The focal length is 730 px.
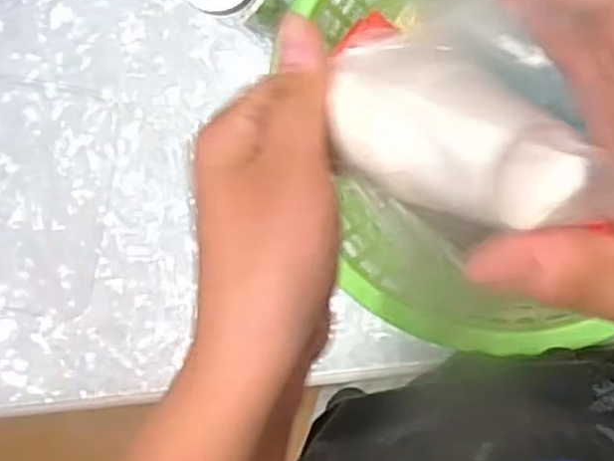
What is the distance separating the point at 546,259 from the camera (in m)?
0.187

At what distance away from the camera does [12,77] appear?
675 millimetres

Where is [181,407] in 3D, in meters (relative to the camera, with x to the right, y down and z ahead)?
(-0.044, 0.062, 0.267)

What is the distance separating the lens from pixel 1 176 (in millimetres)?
673

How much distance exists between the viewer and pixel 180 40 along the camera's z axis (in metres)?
0.639

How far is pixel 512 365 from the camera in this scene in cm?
38.7

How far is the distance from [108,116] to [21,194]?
10.6cm

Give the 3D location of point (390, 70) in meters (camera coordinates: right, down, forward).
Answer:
(0.030, -0.057, 0.253)

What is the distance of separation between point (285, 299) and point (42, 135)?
1.587ft

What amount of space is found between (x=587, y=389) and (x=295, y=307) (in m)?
0.177

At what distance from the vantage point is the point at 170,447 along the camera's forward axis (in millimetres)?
267

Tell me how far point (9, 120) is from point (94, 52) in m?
0.102

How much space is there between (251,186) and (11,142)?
48.4 cm

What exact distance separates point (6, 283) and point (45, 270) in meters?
0.039

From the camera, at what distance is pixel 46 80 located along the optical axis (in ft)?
2.171

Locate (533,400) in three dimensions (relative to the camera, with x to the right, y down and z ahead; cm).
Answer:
(10.7, 7.9, 34.7)

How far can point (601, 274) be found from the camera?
0.189 m

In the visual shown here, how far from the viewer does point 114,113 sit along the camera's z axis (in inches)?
25.82
